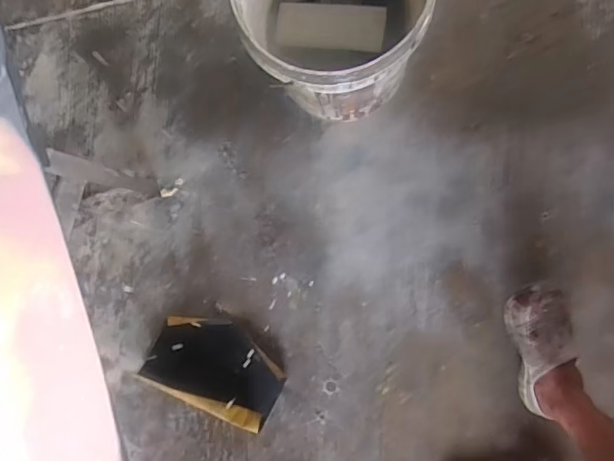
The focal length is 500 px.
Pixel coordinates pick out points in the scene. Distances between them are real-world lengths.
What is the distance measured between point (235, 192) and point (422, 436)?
0.62 meters

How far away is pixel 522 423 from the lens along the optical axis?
3.131 ft

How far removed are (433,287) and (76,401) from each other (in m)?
0.82

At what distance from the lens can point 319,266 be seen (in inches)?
40.77

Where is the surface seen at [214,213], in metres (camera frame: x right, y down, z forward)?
(-0.195, -0.035, 1.066)

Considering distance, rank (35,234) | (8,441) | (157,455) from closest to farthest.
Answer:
(8,441) → (35,234) → (157,455)

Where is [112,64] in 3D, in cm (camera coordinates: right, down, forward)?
(-43.9, -37.5, 114.5)

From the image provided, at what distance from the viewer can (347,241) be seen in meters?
1.03

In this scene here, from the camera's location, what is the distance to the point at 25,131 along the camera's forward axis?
0.31 m

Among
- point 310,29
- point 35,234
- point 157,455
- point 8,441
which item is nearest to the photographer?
point 8,441

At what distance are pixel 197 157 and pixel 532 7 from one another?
76.5 centimetres

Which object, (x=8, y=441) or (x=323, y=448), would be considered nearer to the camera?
(x=8, y=441)

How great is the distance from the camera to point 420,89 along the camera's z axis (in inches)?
40.56

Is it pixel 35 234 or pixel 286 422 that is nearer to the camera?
pixel 35 234

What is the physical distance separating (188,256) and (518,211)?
26.99 inches

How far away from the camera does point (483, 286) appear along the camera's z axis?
0.99 metres

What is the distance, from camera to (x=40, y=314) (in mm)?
269

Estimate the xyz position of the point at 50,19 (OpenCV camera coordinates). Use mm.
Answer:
(-589, -485, 1169)

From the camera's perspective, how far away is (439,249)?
1001 millimetres

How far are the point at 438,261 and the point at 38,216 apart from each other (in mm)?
827

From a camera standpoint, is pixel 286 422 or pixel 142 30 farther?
pixel 142 30

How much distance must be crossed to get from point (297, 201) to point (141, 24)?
54.7cm

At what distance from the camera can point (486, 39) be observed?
1036 mm
